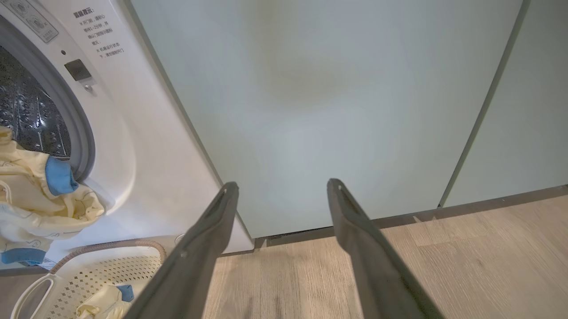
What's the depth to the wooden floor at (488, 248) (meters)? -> ~0.464 m
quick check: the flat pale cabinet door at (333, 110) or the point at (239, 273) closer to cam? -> the flat pale cabinet door at (333, 110)
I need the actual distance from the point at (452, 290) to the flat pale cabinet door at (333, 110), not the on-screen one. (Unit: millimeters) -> ~450 mm
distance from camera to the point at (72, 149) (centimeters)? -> ~32.3 cm
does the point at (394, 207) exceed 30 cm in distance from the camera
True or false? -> true
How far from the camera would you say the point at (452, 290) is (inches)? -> ~16.5 in
